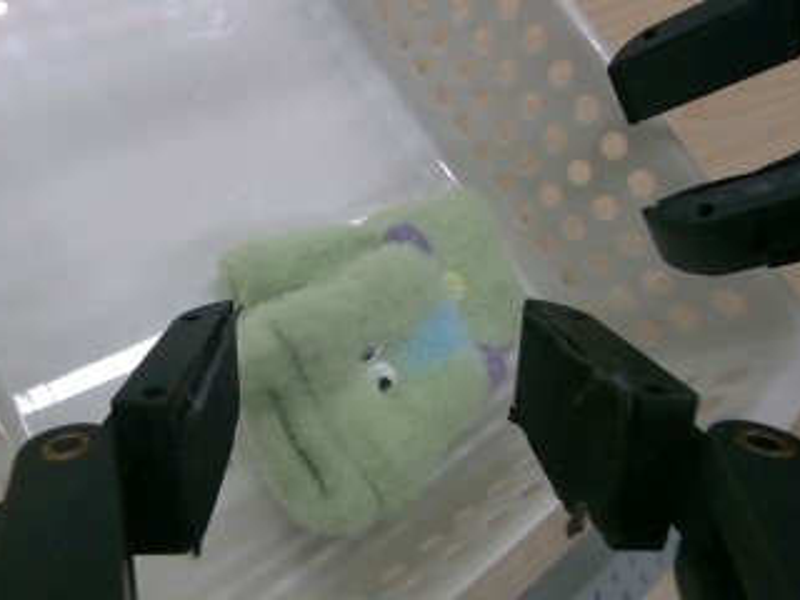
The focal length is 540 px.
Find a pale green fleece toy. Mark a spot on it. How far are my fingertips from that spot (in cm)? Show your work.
Where the fingertips would meet: at (383, 336), depth ~ 11.4 cm
Pale green fleece toy: at (358, 363), depth ~ 15.1 cm
Ahead = object depth - fingertip depth = 15.1 - 11.4 = 3.7 cm
Right of the fingertips ~ -0.4 cm
Down from the fingertips ~ 1.0 cm
Distance = sqrt(ahead**2 + right**2 + down**2) = sqrt(3.7**2 + (-0.4)**2 + 1.0**2) = 3.9 cm
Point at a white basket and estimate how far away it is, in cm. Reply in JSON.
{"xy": [568, 138], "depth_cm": 18.9}
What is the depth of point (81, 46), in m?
0.212
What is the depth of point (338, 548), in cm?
17.9
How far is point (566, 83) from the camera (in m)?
0.180
